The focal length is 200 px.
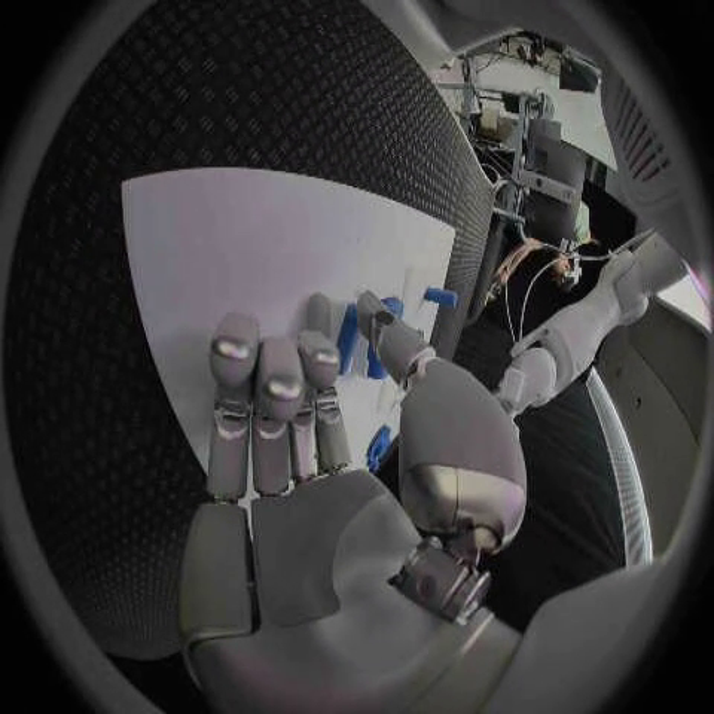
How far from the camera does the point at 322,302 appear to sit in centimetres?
13.8

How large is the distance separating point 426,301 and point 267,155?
26.0 cm

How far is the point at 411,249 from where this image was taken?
0.20 metres

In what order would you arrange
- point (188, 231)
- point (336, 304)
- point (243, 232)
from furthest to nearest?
point (336, 304) → point (243, 232) → point (188, 231)

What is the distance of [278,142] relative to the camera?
78mm

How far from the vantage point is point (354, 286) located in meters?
0.16

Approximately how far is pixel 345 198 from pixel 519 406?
38.6 cm

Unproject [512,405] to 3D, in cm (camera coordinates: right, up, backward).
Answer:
(29.0, -7.1, -28.7)

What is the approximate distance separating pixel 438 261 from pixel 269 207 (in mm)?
261

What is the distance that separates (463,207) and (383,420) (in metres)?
0.35

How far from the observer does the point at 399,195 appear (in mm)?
163

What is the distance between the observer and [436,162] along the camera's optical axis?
0.19 metres

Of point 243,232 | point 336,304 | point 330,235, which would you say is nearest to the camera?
point 243,232

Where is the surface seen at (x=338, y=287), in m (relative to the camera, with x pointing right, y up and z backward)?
(-0.010, 0.042, -0.148)

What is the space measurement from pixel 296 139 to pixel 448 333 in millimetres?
533

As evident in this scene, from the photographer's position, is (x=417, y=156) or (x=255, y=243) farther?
(x=417, y=156)

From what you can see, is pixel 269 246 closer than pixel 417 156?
Yes

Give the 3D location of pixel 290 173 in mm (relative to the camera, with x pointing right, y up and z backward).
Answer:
(-33, 81, -90)

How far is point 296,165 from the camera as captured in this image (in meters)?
0.09

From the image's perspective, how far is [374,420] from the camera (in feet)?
1.01

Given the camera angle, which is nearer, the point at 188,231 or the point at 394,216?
the point at 188,231

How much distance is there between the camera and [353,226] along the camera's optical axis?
0.14 metres

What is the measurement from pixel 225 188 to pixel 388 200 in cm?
13.2
